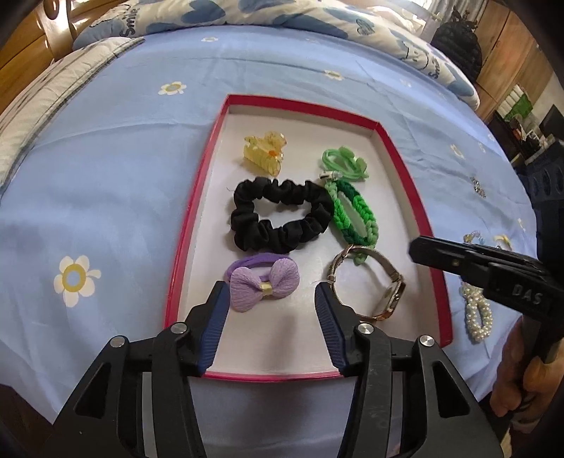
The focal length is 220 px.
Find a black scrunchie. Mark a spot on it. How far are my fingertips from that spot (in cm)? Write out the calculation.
Where the fingertips would meet: at (271, 289), depth ≈ 13.1 cm
Black scrunchie: at (253, 234), depth ≈ 14.8 cm
Ahead = object depth − fingertip depth = 14.8 − 13.1 = 1.7 cm
Right of the fingertips ≈ -1.2 cm
Down from the fingertips ≈ -3.3 cm
Straight-line distance = √(ahead² + right² + down²) = √(1.7² + (-1.2)² + (-3.3)²) = 3.9 cm
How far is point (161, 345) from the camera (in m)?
0.065
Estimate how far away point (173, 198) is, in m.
0.174
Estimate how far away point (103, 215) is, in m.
0.154
